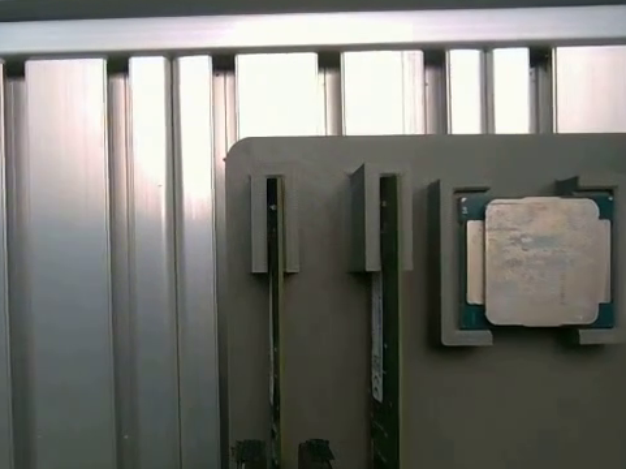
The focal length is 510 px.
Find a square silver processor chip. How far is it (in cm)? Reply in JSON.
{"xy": [548, 242], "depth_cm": 17.0}
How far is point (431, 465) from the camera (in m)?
0.185
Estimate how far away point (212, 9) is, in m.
0.196
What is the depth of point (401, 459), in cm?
16.0
